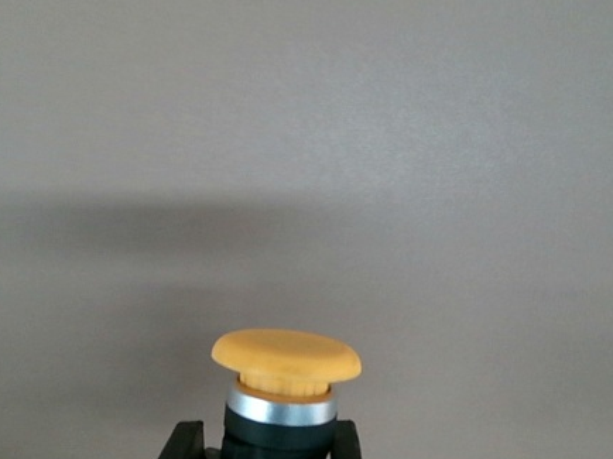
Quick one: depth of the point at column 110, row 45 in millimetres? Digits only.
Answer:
289
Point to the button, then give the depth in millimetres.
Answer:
column 284, row 391, 145 mm
